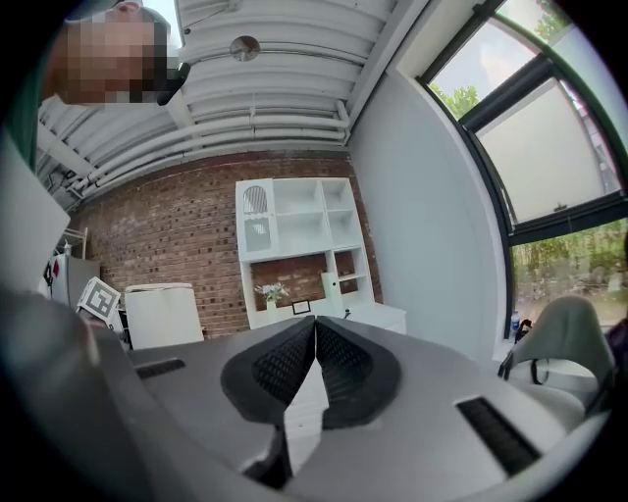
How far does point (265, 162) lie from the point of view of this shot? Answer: It's 153.3 centimeters away.
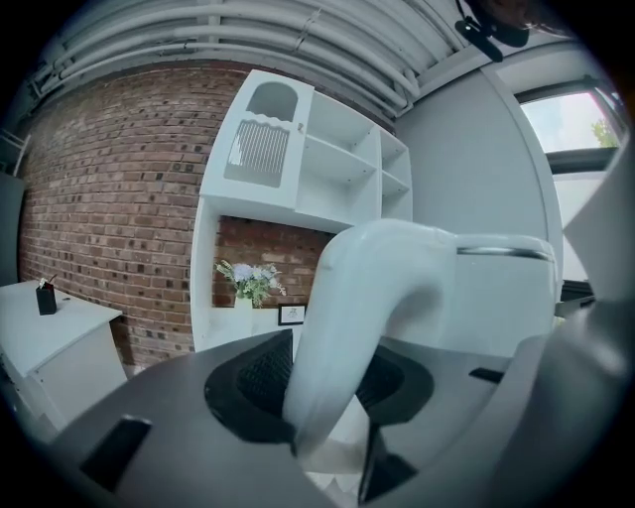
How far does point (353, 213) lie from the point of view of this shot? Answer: It's 82.3 centimeters away.
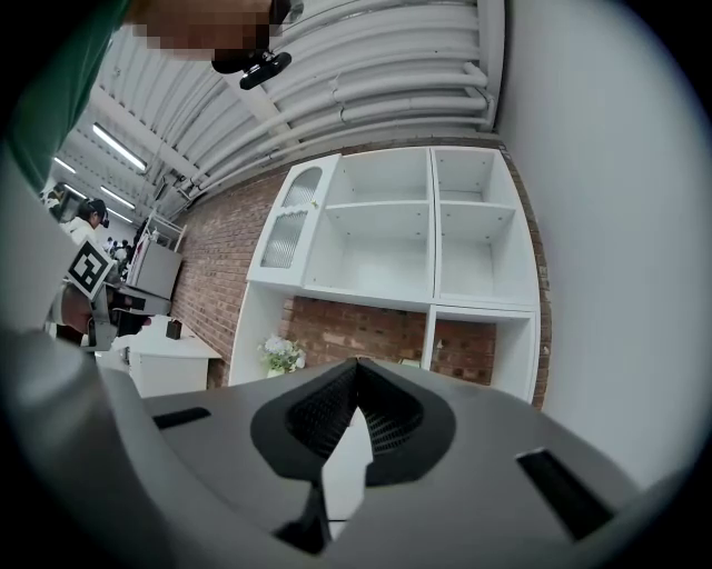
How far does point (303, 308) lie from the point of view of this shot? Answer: It's 89.2 centimeters away.
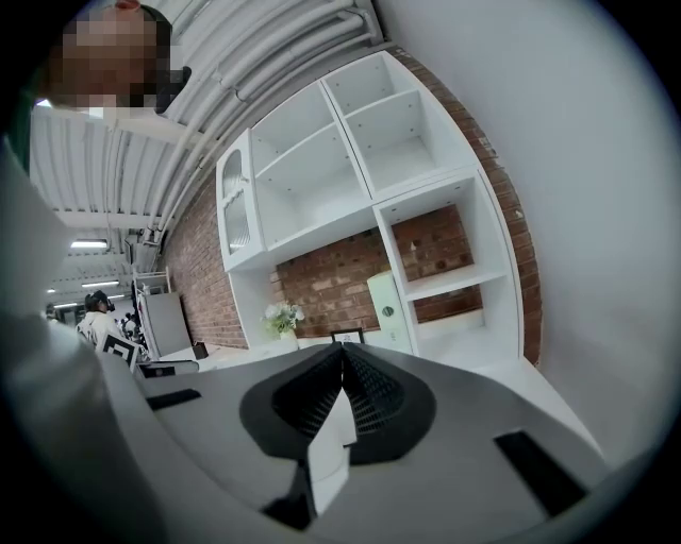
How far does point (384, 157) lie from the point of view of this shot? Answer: It's 60.8 centimeters away.
